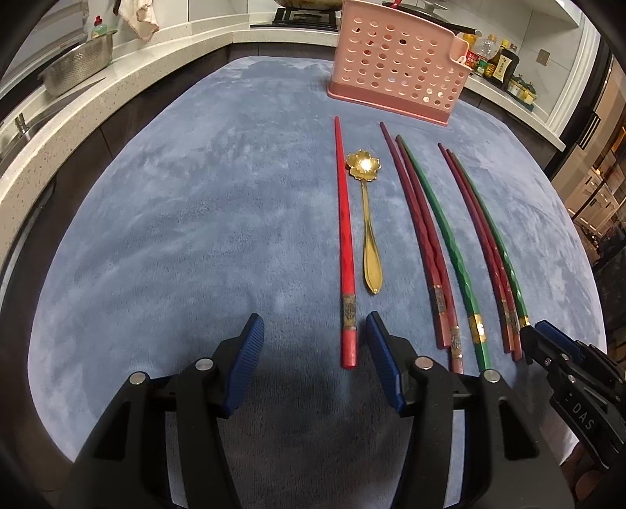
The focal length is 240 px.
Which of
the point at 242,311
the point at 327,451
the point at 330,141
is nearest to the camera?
the point at 327,451

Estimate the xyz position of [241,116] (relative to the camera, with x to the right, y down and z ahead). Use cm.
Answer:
(-7.8, -14.9, 22.3)

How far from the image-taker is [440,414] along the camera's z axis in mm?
50

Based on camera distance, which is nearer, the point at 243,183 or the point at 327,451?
the point at 327,451

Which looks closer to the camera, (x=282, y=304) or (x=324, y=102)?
(x=282, y=304)

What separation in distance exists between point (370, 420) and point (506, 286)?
145 millimetres

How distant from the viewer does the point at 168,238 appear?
5.45 inches

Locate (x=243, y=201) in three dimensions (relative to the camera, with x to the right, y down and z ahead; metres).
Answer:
(-0.049, -0.037, 0.160)

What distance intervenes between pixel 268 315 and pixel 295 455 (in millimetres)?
76

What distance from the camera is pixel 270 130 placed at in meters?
0.21

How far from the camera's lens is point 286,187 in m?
0.17

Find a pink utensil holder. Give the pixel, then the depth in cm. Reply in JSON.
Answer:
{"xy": [398, 67], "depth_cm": 21.6}

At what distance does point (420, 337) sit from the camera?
124 millimetres

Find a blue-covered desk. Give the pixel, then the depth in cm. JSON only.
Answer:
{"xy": [176, 235], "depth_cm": 14.0}

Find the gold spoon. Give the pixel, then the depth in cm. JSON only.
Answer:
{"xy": [367, 235], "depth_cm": 15.6}

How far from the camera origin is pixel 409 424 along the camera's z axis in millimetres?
97

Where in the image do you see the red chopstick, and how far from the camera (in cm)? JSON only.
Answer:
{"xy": [344, 235], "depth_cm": 15.2}

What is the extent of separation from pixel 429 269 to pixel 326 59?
66.9 cm

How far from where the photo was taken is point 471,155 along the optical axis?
9.70 inches

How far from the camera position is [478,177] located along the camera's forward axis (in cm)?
22.1

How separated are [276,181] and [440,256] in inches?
5.15
